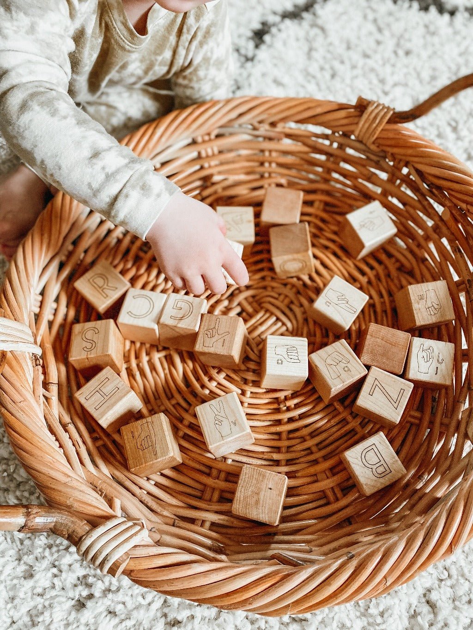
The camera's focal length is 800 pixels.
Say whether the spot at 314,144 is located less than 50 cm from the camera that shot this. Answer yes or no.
no
